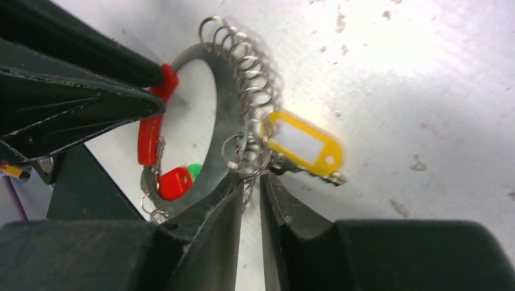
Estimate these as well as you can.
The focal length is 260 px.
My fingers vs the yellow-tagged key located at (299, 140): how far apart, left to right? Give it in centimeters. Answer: 2.8 centimeters to the right
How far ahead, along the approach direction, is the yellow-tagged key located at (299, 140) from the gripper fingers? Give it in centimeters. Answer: 1.6 centimeters
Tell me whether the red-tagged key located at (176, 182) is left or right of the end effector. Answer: left
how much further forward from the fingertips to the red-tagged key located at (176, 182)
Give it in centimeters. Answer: 2.3 centimeters
